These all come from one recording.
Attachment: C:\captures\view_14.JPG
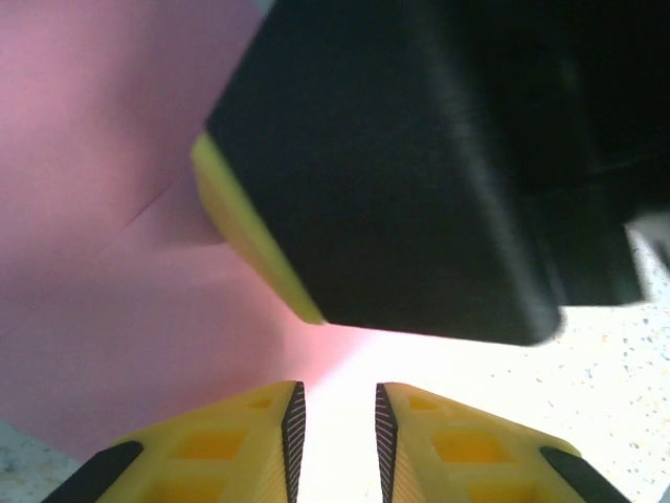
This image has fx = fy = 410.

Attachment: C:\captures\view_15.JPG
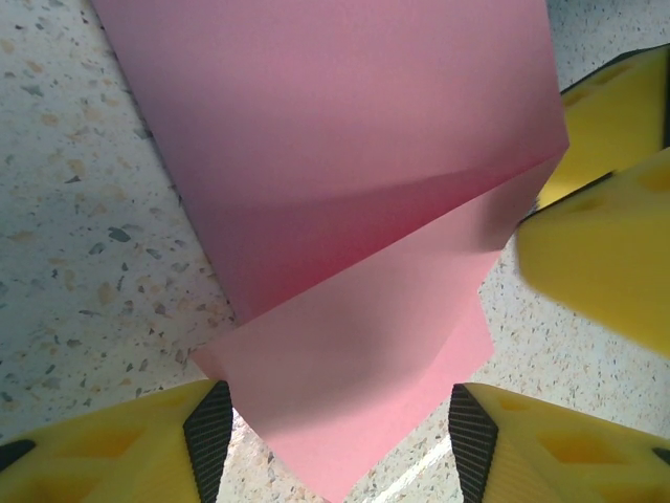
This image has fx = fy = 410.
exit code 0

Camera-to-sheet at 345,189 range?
11.2 centimeters
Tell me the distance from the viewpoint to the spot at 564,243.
7.9 centimeters
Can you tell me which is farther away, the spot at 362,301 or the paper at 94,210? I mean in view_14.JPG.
the paper at 94,210
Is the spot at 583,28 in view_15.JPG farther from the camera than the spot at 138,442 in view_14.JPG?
yes
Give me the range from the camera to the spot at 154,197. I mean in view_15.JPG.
10.5 centimeters
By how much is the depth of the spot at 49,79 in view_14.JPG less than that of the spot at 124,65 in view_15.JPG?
2.0 centimeters
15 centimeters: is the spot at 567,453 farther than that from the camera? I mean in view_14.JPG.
no
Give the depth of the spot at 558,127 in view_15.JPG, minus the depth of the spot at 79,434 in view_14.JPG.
3.0 centimeters
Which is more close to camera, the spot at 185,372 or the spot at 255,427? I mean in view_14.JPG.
the spot at 255,427
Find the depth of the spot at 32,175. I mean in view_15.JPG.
9.1 centimeters
